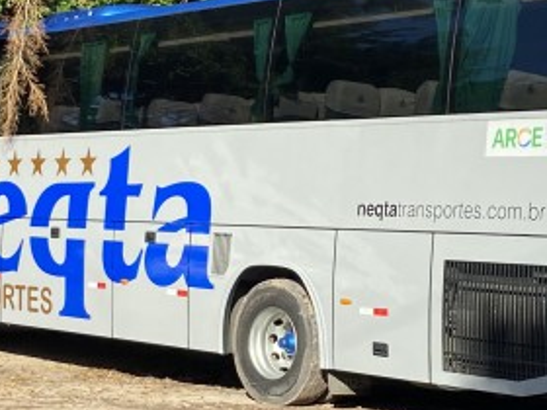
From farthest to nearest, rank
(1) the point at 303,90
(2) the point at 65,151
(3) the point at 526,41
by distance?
1. (2) the point at 65,151
2. (1) the point at 303,90
3. (3) the point at 526,41

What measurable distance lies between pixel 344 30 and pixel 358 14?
18cm

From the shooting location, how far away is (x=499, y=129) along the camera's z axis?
9.30m

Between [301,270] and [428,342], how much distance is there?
1516mm

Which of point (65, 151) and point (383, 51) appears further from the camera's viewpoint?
point (65, 151)

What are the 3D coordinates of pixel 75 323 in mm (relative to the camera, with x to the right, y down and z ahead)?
(-1941, 1154, 13140)

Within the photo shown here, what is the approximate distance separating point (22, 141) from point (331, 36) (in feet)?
14.4

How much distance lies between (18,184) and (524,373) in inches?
256

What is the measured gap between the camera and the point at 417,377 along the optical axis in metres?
9.83

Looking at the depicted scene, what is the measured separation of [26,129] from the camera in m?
13.7

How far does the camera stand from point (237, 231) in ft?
37.5

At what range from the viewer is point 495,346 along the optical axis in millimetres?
9301

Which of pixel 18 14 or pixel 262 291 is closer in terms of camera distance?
pixel 262 291

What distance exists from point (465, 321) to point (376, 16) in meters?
2.53

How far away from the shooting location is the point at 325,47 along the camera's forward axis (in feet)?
35.1

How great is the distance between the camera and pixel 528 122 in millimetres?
9115

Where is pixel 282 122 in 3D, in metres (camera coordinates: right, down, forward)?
(0.07, -0.69, 11.06)

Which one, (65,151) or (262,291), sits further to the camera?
(65,151)

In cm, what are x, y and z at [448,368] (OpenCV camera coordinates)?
(126, 117, 964)

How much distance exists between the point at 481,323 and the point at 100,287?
4610mm

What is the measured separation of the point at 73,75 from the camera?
43.6 feet

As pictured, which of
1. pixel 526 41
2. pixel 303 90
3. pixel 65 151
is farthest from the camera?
pixel 65 151

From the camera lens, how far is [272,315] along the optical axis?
36.8 ft
